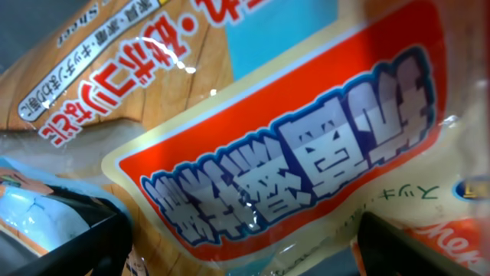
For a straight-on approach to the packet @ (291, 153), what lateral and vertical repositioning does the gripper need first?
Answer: Jog 1 cm to the right and 4 cm up.
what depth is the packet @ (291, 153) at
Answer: Estimated at 7 cm.
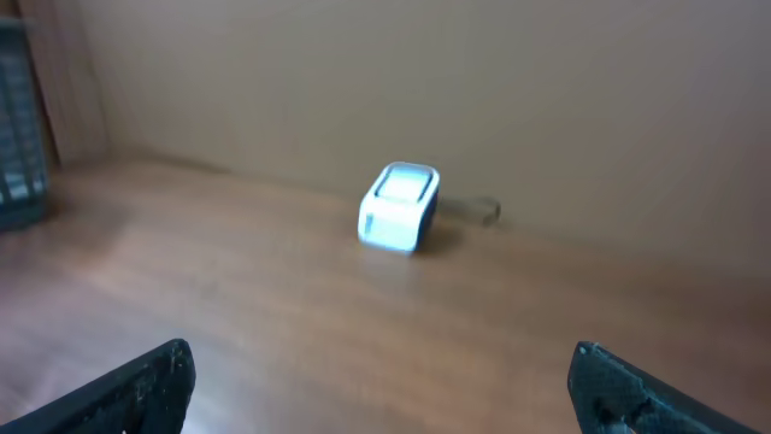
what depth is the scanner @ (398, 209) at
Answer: Estimated at 53 cm.
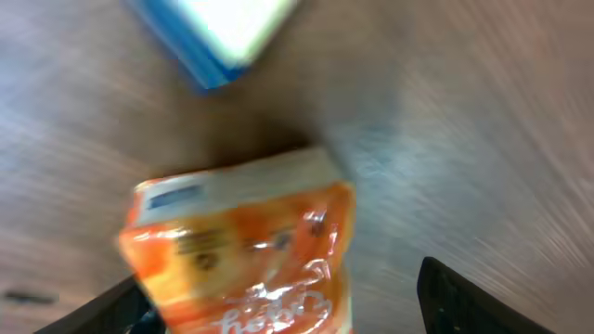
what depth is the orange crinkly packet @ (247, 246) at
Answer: Estimated at 7 cm.
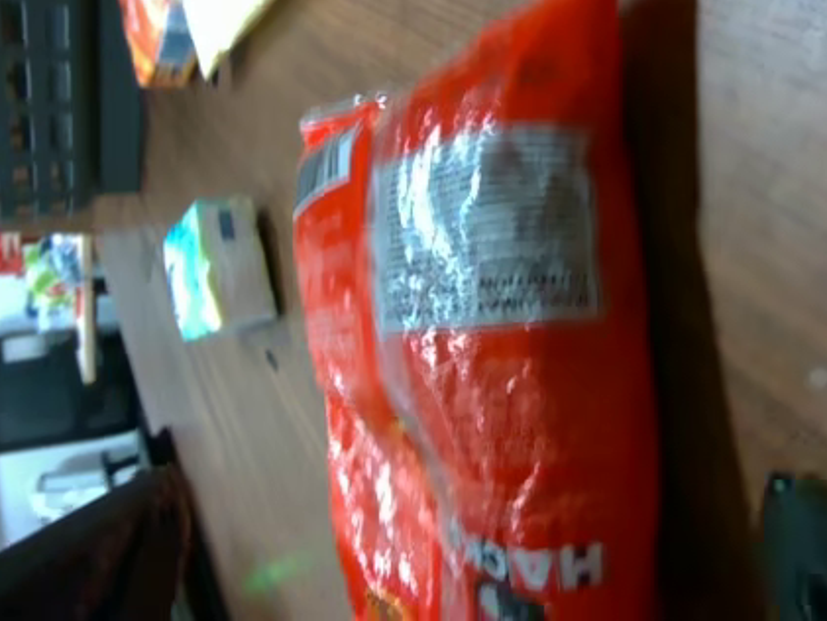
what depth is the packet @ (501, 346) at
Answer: Estimated at 10 cm.
